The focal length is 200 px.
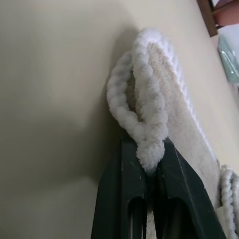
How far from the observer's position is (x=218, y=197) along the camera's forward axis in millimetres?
177

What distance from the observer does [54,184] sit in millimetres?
69

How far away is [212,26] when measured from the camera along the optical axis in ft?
1.435

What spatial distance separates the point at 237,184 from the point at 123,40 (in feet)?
0.527

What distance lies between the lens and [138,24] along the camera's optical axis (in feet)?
0.451

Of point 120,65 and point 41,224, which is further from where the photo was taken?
point 120,65

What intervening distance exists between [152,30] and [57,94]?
0.255 feet

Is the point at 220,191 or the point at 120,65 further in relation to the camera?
the point at 220,191

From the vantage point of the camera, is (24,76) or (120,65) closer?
(24,76)

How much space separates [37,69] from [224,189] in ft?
0.619

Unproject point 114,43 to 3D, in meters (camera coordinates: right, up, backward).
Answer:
(-0.003, 0.042, -0.109)

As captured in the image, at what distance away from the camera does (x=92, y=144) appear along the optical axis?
0.270 ft

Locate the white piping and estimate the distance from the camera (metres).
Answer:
(150, 144), 0.069 metres

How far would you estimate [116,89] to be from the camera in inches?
3.67

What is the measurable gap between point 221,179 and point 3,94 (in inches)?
7.79

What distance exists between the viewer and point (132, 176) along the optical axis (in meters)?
0.060

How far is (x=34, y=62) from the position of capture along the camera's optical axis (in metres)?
0.071

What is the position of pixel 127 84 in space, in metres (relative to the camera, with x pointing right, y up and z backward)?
(0.004, 0.017, -0.097)
